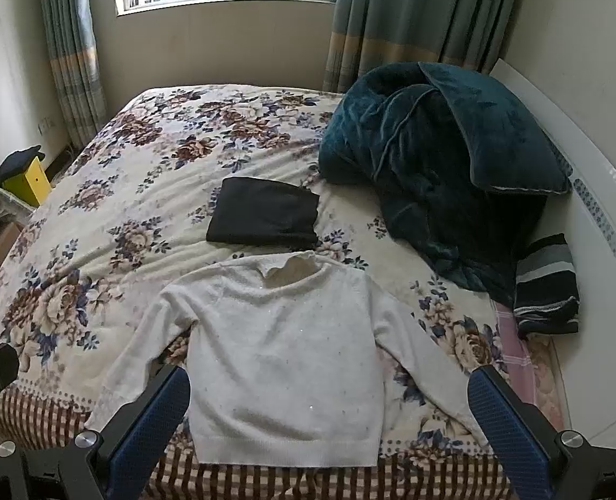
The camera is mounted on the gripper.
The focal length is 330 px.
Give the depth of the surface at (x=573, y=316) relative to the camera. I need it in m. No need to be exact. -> 0.65 m
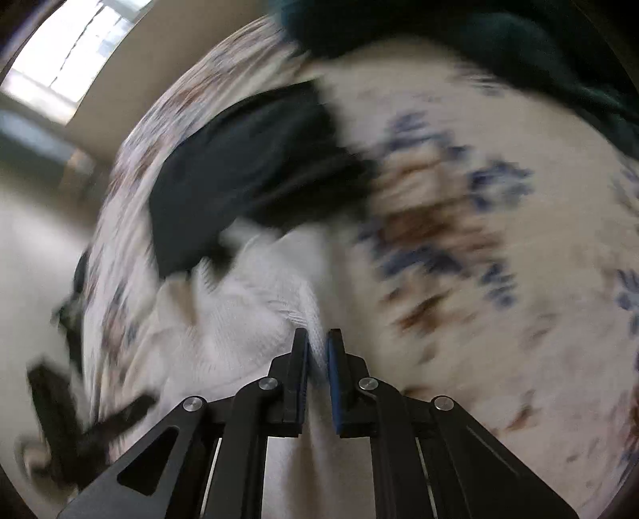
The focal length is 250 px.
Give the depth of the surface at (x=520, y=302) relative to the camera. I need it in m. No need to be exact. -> 0.08 m
